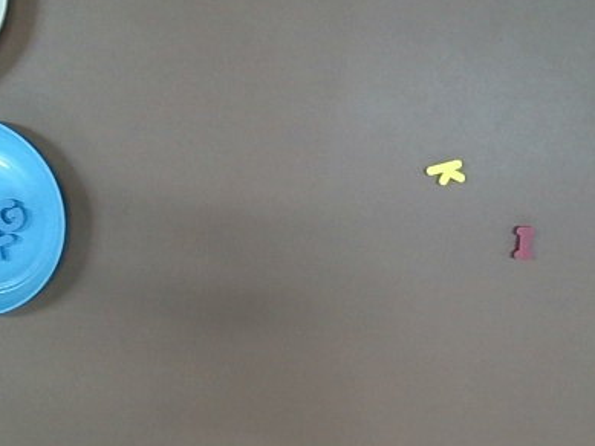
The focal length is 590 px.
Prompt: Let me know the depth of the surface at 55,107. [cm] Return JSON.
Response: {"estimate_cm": 59.2}

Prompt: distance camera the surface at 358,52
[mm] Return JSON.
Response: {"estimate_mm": 561}

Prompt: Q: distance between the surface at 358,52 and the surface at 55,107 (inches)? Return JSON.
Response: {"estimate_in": 11.7}

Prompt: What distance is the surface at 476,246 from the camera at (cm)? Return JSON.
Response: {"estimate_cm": 57.1}

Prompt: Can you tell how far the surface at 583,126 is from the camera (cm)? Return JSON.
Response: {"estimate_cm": 55.0}

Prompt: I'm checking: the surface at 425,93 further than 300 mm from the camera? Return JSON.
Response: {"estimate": true}

